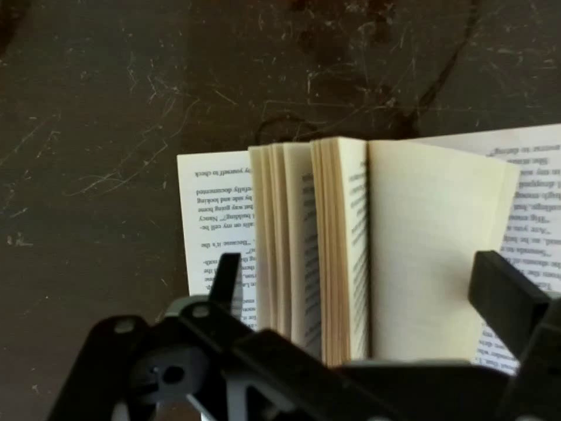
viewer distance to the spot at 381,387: 8.8 centimeters
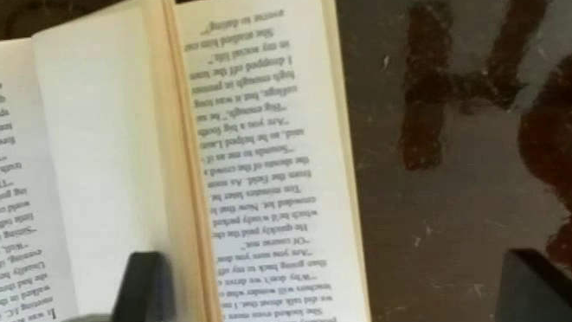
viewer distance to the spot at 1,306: 22.5 centimeters
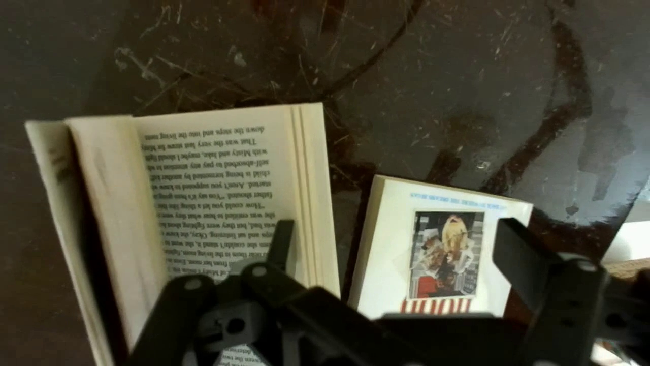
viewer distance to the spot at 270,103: 20.9 centimeters
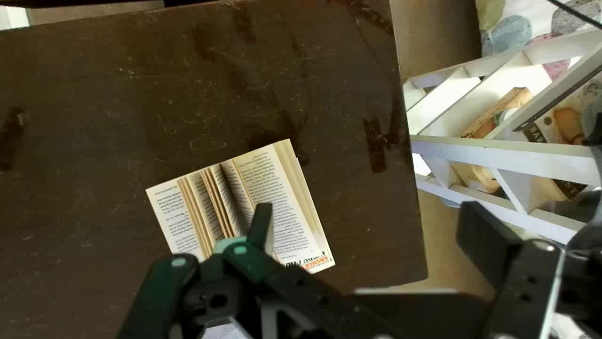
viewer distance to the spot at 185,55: 50.3 centimeters
